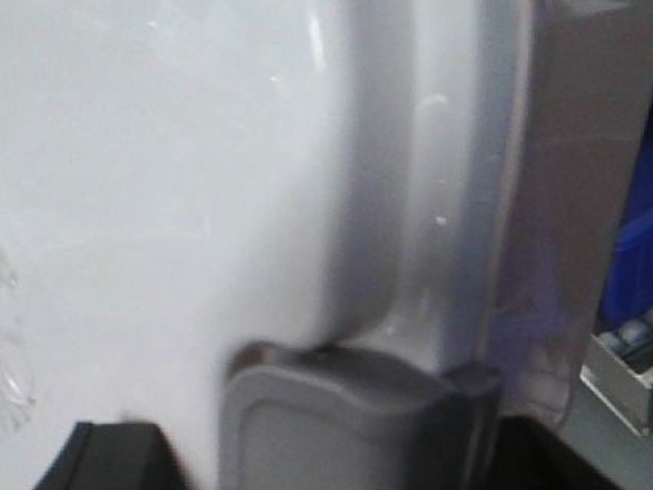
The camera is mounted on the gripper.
**Question:** How do the spot at (5, 268) and the spot at (356, 204) compare, which is closer to the camera?
**Answer:** the spot at (356, 204)

**Question:** How far away from the viewer does the bin at (111, 148) sit? A rough figure will do.
**Answer:** 10 cm

**Question:** Calculate the distance from the spot at (93, 375) to the bin at (111, 148). A rough figure will do.
**Answer:** 4 cm

**Question:** What distance is the spot at (354, 37) from the camera at? A rough figure will do.
**Answer:** 7 cm

**Question:** In terms of depth, which comes first from the camera: the spot at (322, 137) or the spot at (93, 375)?
**Answer:** the spot at (322, 137)

**Question:** Depth estimate for the spot at (359, 359), please. A rough figure will do.
**Answer:** 9 cm

**Question:** how far away is the spot at (225, 361) from the camera in this shot
A rough figure will do.
**Answer:** 10 cm

